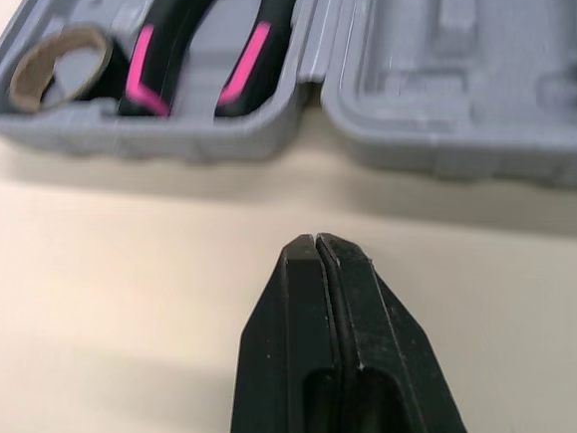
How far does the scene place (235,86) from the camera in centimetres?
10.6

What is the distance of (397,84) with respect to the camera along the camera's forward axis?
103mm

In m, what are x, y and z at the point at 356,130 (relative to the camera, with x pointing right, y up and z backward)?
(0.017, 0.021, -0.096)

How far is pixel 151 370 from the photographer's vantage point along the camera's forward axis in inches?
3.90

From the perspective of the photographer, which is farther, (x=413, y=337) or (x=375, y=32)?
(x=375, y=32)

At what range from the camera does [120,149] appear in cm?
12.5

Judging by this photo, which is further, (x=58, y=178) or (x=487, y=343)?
(x=58, y=178)

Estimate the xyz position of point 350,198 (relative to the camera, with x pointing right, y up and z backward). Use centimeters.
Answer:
(1.6, 0.5, -10.3)

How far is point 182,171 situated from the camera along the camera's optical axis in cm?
12.0

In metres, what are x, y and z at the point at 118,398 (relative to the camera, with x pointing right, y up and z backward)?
(-0.043, -0.046, -0.098)

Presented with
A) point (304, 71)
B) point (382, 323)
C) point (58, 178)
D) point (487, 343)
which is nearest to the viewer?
point (382, 323)

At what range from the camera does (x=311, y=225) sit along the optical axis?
4.03 inches

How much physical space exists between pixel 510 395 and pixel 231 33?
12.8 cm

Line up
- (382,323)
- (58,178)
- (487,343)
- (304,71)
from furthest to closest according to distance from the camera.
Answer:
(58,178), (304,71), (487,343), (382,323)

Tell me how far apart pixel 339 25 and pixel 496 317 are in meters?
0.09

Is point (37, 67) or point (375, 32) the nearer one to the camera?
point (375, 32)

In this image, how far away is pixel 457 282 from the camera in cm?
8.9

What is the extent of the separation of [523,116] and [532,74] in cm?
1.3

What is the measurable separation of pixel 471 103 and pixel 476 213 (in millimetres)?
28

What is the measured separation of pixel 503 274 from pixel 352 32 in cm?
7.6

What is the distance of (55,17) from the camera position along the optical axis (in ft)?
0.52

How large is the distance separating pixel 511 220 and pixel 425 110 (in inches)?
1.32

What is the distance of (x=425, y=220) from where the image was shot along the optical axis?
97 mm
